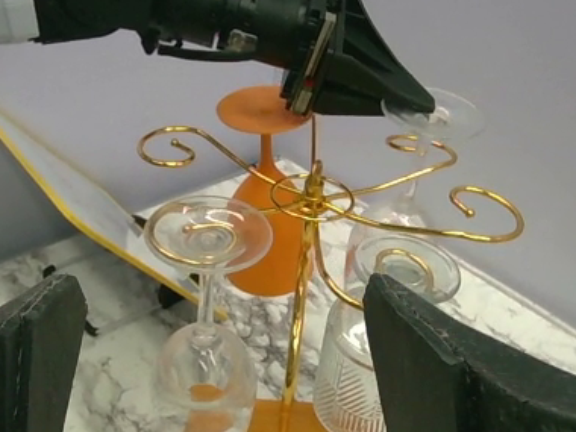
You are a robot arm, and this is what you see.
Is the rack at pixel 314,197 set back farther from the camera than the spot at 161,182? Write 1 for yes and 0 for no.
0
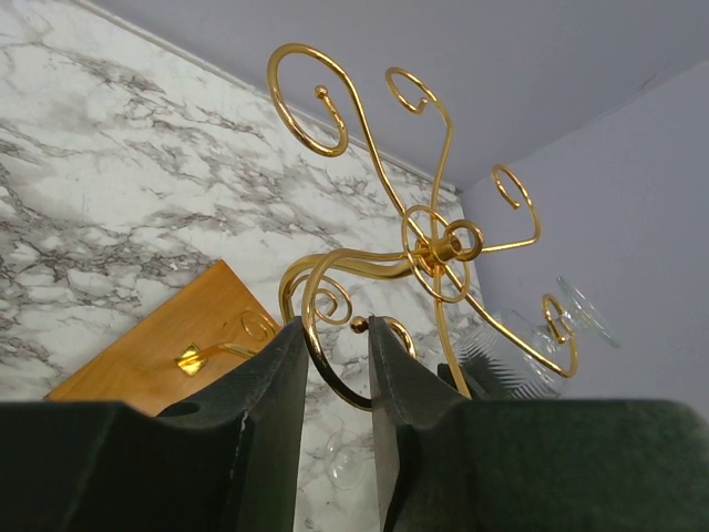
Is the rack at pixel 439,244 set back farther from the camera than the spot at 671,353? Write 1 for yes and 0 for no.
0
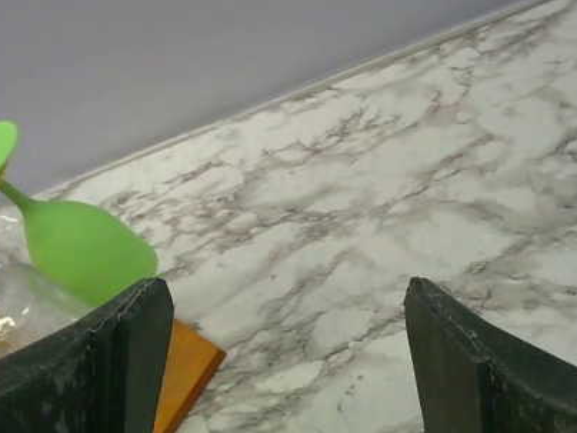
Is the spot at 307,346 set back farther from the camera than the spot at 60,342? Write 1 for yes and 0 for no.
1
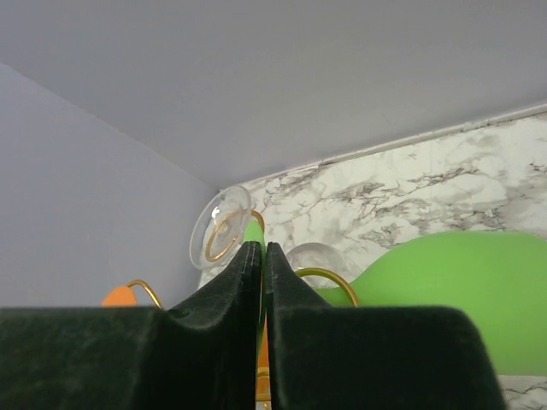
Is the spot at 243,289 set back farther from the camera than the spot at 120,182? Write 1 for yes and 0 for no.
0
